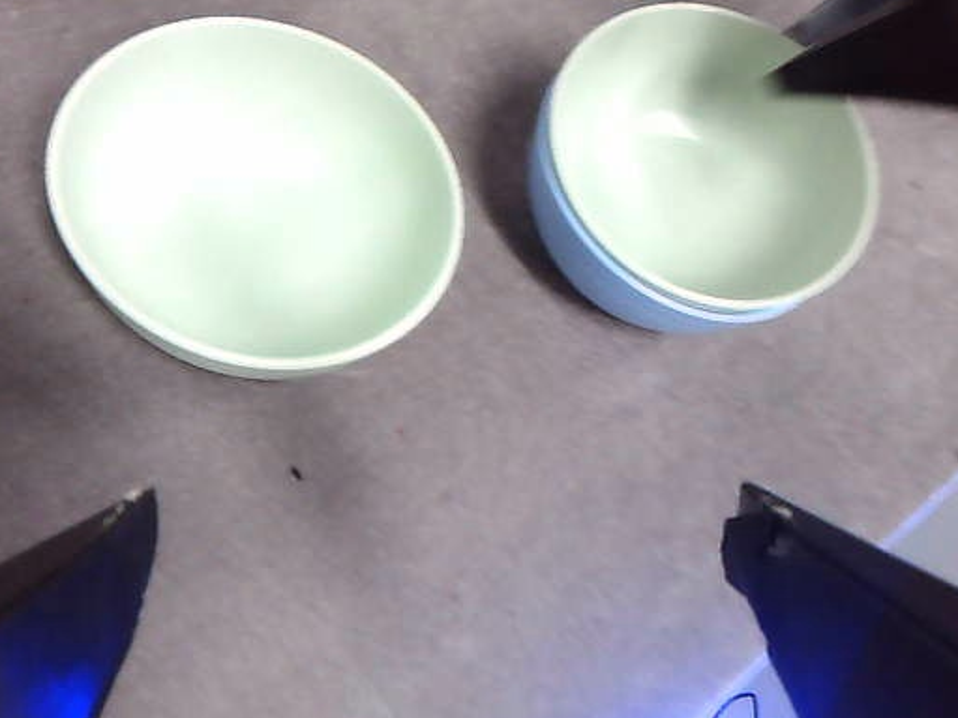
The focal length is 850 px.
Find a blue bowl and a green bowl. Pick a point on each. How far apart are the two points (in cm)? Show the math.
Blue bowl: at (597, 276), depth ≈ 34.5 cm
Green bowl: at (255, 197), depth ≈ 34.1 cm
Gap in the image plane ≈ 14.1 cm
Depth gap = 34.5 − 34.1 = 0.4 cm
Total distance = √(gap in the image plane² + depth gap²) = √(14.1² + 0.4²) = 14.1 cm
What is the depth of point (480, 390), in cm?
35.0
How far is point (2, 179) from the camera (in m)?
0.321
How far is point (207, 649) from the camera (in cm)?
27.8
